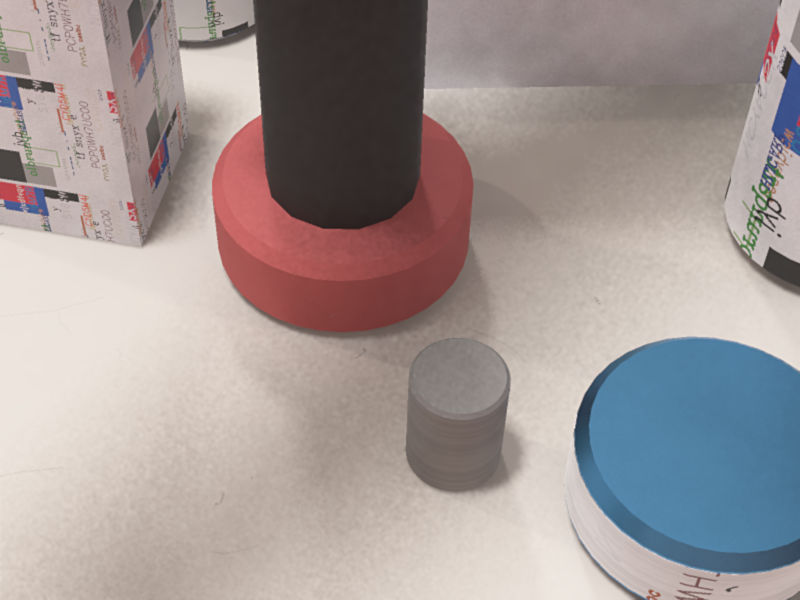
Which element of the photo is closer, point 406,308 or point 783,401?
point 783,401

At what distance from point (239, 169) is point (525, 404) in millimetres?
128

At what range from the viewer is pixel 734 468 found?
419 mm

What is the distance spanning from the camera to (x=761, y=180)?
1.603ft

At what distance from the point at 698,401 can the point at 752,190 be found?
98 millimetres

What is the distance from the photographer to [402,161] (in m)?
0.466

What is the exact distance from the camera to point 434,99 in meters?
0.571

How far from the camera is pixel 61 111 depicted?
1.543ft

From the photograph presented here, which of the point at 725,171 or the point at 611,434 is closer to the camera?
the point at 611,434

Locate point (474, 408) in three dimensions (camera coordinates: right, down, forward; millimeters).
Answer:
(22, 32, 422)

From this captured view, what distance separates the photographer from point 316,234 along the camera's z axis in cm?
47.5

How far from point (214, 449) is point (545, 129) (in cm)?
19.3

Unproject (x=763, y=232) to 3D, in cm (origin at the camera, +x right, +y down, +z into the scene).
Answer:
(12.8, -2.4, 49.9)

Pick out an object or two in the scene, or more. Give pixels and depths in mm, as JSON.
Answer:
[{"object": "cylinder", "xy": [456, 413], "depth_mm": 421}]

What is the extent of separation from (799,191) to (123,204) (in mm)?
232

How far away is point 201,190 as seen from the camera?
53.6cm

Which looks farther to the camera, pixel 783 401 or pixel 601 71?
pixel 601 71

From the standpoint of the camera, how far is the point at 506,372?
43.1cm
